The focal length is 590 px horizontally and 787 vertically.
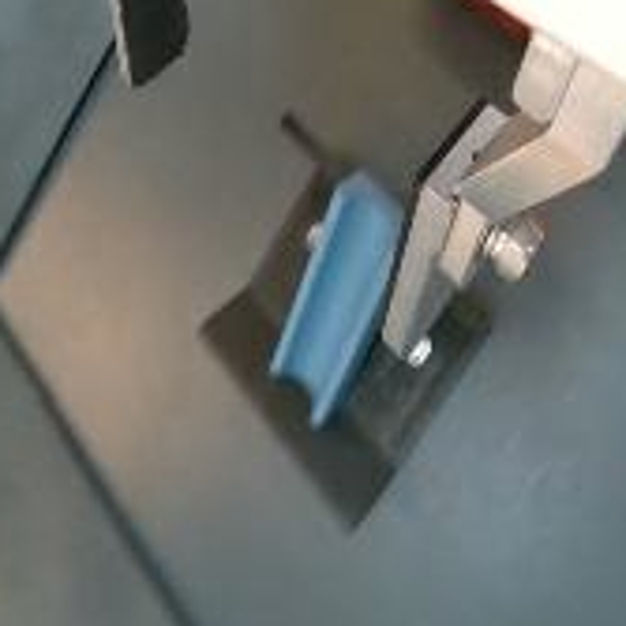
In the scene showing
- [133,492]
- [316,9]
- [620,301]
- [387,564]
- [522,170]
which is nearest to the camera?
[522,170]

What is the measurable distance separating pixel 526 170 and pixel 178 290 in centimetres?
30.2

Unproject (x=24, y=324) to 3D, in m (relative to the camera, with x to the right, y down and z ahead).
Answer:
(-0.216, 0.007, 0.416)

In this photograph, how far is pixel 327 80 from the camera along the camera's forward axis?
1.170 feet

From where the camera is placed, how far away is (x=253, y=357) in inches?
13.16

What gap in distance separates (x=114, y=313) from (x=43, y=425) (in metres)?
0.078

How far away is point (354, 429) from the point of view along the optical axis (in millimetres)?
333

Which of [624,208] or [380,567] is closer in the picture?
[624,208]

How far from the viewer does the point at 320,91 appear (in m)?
0.357

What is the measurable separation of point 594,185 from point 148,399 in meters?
0.278

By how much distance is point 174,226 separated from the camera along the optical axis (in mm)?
383

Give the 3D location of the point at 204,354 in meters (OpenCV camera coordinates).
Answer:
(-0.070, 0.020, 0.373)

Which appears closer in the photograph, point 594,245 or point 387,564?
point 594,245

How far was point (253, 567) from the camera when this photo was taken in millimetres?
358

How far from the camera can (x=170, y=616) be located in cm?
36.1

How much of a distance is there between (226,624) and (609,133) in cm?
32.8

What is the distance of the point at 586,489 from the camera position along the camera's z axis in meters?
0.310

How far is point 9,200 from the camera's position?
41.0cm

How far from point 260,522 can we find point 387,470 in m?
0.084

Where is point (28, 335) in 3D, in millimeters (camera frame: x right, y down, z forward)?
(-212, 13, 414)

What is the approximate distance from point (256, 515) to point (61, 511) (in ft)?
0.428

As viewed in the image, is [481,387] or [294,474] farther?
[294,474]

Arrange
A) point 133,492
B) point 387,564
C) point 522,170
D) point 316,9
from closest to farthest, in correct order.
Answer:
point 522,170
point 387,564
point 316,9
point 133,492
